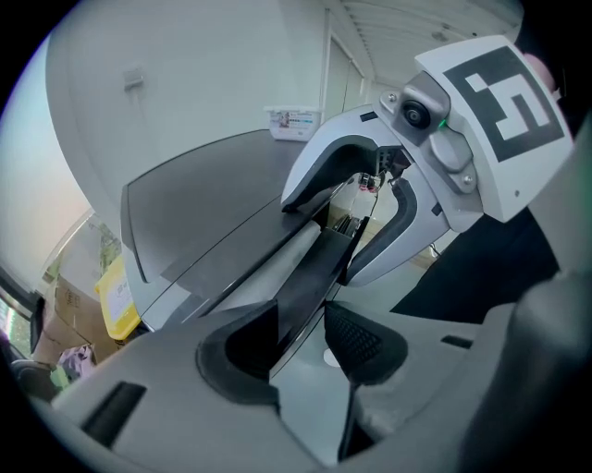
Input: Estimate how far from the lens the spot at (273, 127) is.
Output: The z-distance from the camera to the spot at (273, 127) is 33.5 centimetres.
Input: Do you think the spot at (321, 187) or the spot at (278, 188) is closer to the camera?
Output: Between the spot at (278, 188) and the spot at (321, 187), the nearer to the camera turns out to be the spot at (321, 187).
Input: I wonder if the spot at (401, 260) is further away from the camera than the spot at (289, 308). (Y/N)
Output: N
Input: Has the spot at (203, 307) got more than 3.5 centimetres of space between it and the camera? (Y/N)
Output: Y
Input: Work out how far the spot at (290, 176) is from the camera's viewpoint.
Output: Looking through the camera, the spot at (290, 176) is about 11.4 centimetres away.
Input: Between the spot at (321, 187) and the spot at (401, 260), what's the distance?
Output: The direct distance between the spot at (321, 187) and the spot at (401, 260) works out to 9.2 centimetres.
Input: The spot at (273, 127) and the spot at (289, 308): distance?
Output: The direct distance between the spot at (273, 127) and the spot at (289, 308) works out to 43.6 centimetres.
